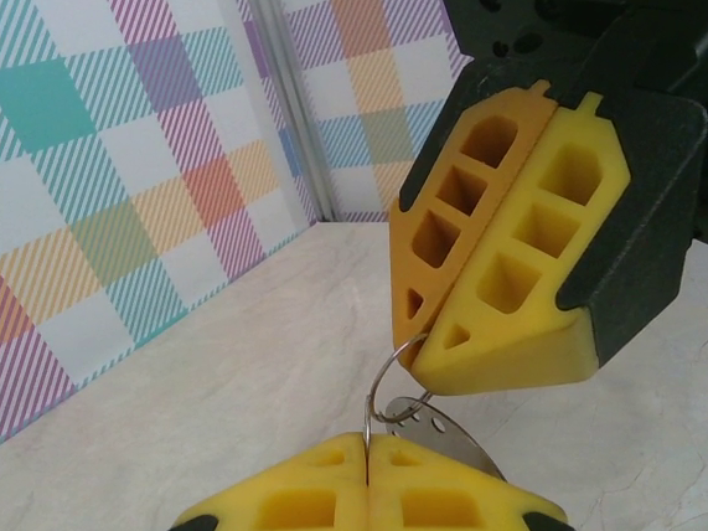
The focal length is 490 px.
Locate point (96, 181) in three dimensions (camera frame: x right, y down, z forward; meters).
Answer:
(-0.325, -0.105, 0.618)

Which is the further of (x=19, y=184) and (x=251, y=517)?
(x=19, y=184)

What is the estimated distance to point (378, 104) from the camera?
79.7 cm

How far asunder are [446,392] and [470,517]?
0.135 feet

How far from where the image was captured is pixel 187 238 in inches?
28.52

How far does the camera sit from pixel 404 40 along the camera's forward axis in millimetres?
724

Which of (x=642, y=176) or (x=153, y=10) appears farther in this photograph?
(x=153, y=10)

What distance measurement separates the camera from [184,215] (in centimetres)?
71.9

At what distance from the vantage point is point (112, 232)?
0.64 meters

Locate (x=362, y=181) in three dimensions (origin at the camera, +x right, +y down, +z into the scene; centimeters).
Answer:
(1.6, -15.2, 89.0)

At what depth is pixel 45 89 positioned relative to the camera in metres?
0.57

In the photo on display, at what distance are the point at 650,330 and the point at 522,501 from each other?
40.3 centimetres

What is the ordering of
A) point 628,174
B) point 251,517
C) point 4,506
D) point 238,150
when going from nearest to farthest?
point 251,517 < point 628,174 < point 4,506 < point 238,150

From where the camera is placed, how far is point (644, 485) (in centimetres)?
27.9

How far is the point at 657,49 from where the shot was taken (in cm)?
8.6

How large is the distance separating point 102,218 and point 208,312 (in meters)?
0.18

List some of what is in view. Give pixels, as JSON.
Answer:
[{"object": "keyring", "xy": [389, 359]}]

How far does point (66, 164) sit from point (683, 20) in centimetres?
65.1
